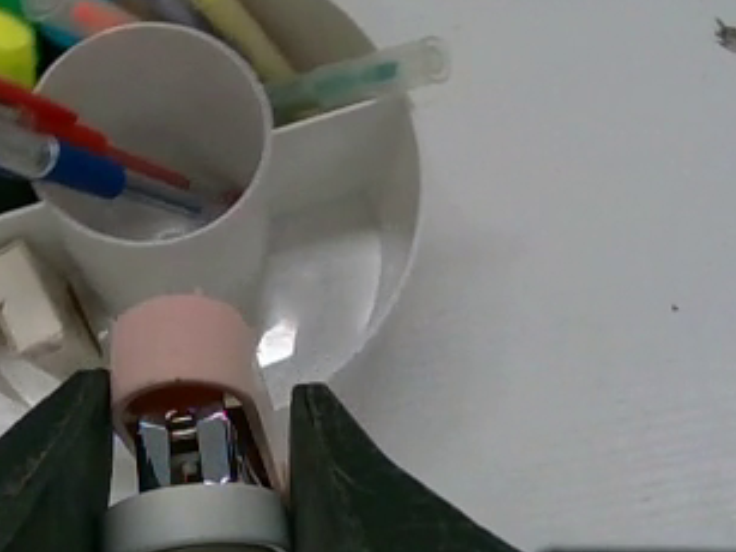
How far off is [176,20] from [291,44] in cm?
3.8

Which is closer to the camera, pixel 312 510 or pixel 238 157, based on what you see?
pixel 312 510

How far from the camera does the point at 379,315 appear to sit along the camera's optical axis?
0.254 m

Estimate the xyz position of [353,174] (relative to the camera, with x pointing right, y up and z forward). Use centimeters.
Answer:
(-0.5, 3.3, 30.9)

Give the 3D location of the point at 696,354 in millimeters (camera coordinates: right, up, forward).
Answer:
(116, -28, 354)

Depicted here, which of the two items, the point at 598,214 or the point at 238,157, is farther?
the point at 598,214

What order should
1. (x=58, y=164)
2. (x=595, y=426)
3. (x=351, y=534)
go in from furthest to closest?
(x=595, y=426) → (x=58, y=164) → (x=351, y=534)

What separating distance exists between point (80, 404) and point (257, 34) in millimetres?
180

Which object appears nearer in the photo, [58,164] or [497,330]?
[58,164]

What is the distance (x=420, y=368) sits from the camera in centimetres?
33.9

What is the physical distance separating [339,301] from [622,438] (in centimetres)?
10.9

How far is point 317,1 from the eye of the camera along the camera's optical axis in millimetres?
274

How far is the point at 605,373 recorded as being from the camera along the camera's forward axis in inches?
13.67

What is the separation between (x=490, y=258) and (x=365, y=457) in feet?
0.827

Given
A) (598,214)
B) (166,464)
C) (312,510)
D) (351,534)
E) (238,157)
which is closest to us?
(351,534)

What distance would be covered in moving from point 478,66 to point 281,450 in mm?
265

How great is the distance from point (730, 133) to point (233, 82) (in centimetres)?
22.4

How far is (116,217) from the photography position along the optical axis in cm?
24.8

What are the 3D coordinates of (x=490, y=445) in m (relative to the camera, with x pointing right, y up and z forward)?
(0.042, -0.059, 0.334)

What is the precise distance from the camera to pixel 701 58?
392 mm

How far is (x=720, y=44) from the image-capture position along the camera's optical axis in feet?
1.295

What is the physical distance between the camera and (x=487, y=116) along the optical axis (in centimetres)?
37.3

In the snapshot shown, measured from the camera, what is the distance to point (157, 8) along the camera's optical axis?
0.860 feet
